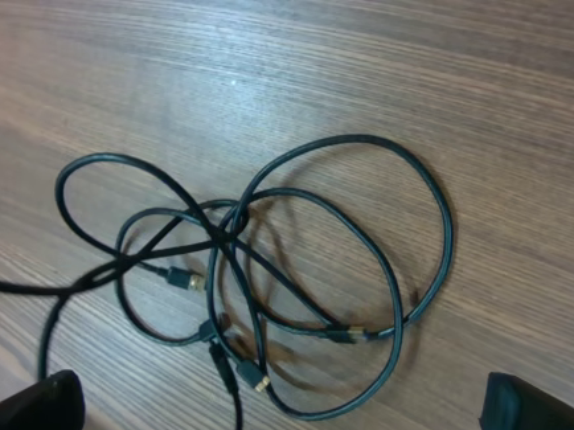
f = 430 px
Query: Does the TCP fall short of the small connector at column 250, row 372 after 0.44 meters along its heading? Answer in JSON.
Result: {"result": false}
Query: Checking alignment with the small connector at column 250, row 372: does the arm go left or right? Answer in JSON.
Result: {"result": "left"}
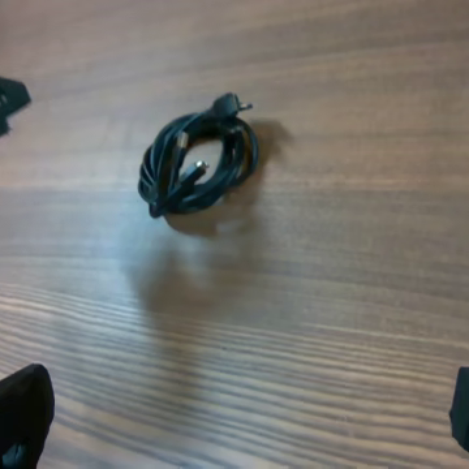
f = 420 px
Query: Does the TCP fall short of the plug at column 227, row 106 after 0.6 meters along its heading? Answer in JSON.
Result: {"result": false}
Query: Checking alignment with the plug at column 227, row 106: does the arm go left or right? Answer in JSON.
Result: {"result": "left"}
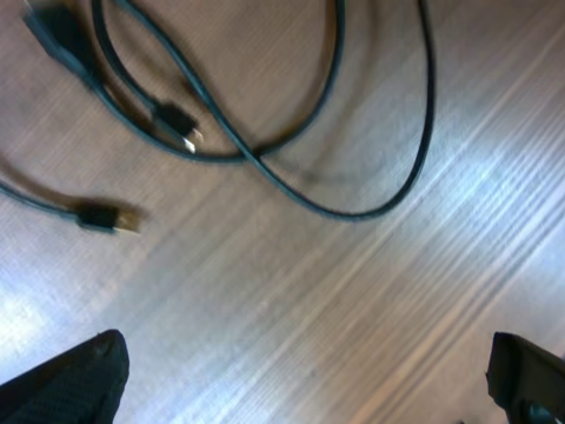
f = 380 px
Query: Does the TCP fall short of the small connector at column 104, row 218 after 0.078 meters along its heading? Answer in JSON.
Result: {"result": true}
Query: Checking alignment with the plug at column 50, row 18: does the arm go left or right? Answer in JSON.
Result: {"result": "left"}
